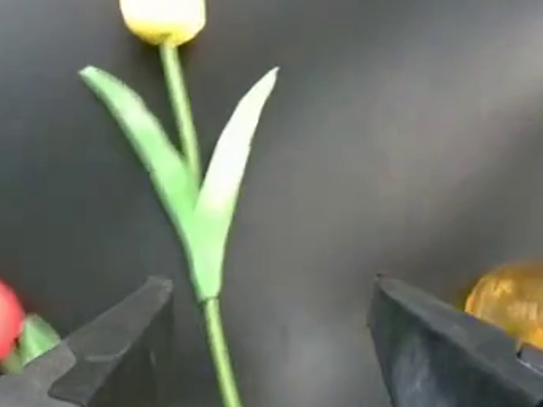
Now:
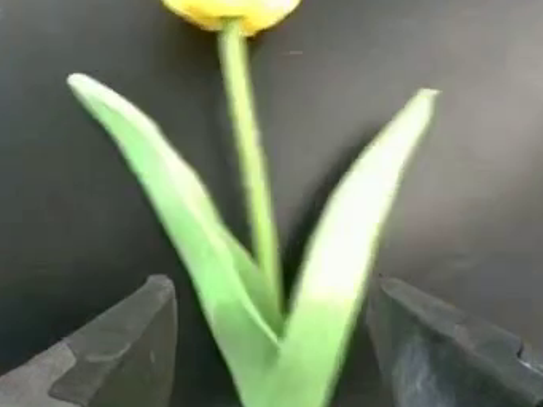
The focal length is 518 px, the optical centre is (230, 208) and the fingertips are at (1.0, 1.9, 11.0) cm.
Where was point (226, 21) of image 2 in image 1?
[163, 37]
